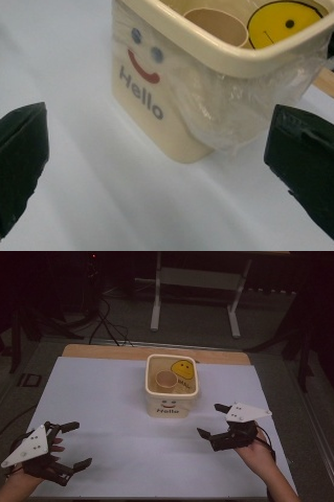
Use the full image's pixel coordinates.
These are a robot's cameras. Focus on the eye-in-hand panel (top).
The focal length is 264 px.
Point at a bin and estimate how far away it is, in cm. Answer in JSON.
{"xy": [213, 62], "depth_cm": 16.6}
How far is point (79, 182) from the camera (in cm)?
24.7
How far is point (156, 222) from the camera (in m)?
0.231
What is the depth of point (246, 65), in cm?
16.0
